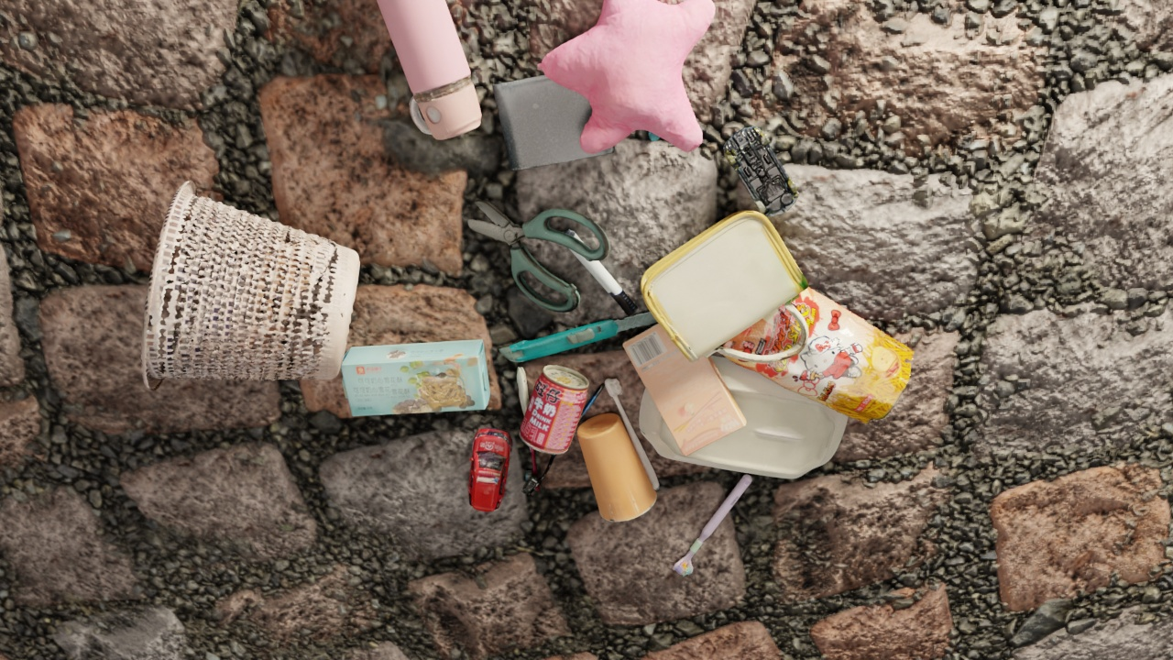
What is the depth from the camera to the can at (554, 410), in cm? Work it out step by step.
Opposite edges: (569, 368), (538, 451)
True size across the view ≈ 11.0 cm
Size in pixels = √((569 - 538)² + (451 - 368)²) = 89 px
Focal length ≈ 840 px
Distance = focal length × true size / size in pixels = 840 × 11.0 / 89 = 103.8 cm
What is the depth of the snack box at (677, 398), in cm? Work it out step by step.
Opposite edges: (652, 326), (716, 441)
True size across the view ≈ 15.8 cm
Size in pixels = √((716 - 652)² + (441 - 326)²) = 132 px
Distance = focal length × true size / size in pixels = 840 × 15.8 / 132 = 100.5 cm
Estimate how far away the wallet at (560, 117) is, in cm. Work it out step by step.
Opposite edges: (501, 128), (591, 108)
True size across the view ≈ 10.0 cm
Size in pixels = √((591 - 501)² + (128 - 108)²) = 92 px
Distance = focal length × true size / size in pixels = 840 × 10.0 / 92 = 91.3 cm
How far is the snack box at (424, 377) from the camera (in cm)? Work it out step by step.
Opposite edges: (342, 383), (487, 373)
True size across the view ≈ 17.9 cm
Size in pixels = √((487 - 342)² + (383 - 373)²) = 145 px
Distance = focal length × true size / size in pixels = 840 × 17.9 / 145 = 103.7 cm
